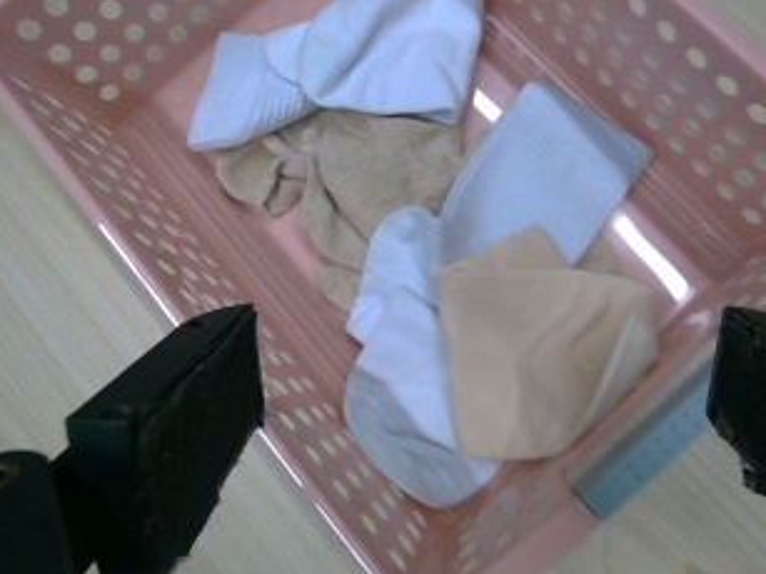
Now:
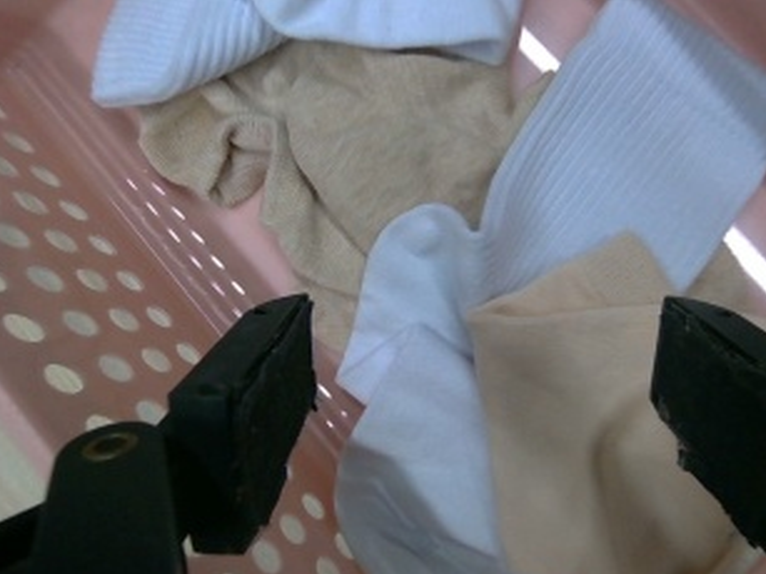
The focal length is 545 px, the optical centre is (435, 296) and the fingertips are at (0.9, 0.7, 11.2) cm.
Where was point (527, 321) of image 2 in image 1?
[472, 275]
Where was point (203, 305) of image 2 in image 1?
[251, 281]
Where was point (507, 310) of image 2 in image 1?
[459, 270]
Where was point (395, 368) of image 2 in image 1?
[385, 317]
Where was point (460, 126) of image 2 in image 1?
[430, 161]
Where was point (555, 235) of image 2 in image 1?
[489, 227]
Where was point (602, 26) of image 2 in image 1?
[519, 101]
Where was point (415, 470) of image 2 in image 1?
[399, 389]
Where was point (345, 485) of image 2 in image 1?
[351, 398]
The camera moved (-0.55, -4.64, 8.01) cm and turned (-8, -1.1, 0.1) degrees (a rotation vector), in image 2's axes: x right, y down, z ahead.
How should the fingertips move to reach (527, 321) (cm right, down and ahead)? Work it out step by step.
In image 1: (472, 275)
Lens distortion: small
With the camera's turn undone = (472, 275) rotated by (8, 1.1, -0.1) degrees = (483, 198)
Shift in y = 198 − 321 = -123 px
Pixels from centre = 198 − 296 = -98 px
Depth = (focal length × move down − pixels from centre × move ahead) ÷ shift = (545 × (-4.64) − (-98) × 8.01) ÷ (-123) = (-2528.8 − (-784.98)) ÷ (-123) = -1743.82 ÷ (-123) = 14.2 cm
Right of the camera = (x − centre x) × depth ÷ focal length = (527 − 435) × 14.2 ÷ 545 = 2.4 cm
Down from the camera = (y − centre y) × depth ÷ focal length = (321 − 296) × 14.2 ÷ 545 = 0.7 cm
Offset = (right, down, depth) − fingertips = (2.4, 0.7, 14.2) − (0.9, 0.7, 11.2) = (1.5, 0.0, 3.0) cm
Between the fingers? no
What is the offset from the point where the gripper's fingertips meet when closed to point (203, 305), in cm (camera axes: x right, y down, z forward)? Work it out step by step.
In image 1: (251, 281)
Lens distortion: small
With the camera's turn undone = (251, 281) rotated by (8, 1.1, -0.1) degrees = (260, 205)
Shift in y = 205 − 305 = -100 px
Pixels from centre = 205 − 296 = -91 px
Depth = (focal length × move down − pixels from centre × move ahead) ÷ shift = (545 × (-4.64) − (-91) × 8.01) ÷ (-100) = (-2528.8 − (-728.91)) ÷ (-100) = -1799.89 ÷ (-100) = 18.0 cm
Right of the camera = (x − centre x) × depth ÷ focal length = (203 − 435) × 18.0 ÷ 545 = -7.7 cm
Down from the camera = (y − centre y) × depth ÷ focal length = (305 − 296) × 18.0 ÷ 545 = 0.3 cm
Offset = (right, down, depth) − fingertips = (-7.7, 0.3, 18.0) − (0.9, 0.7, 11.2) = (-8.6, -0.4, 6.8) cm
Between the fingers? no
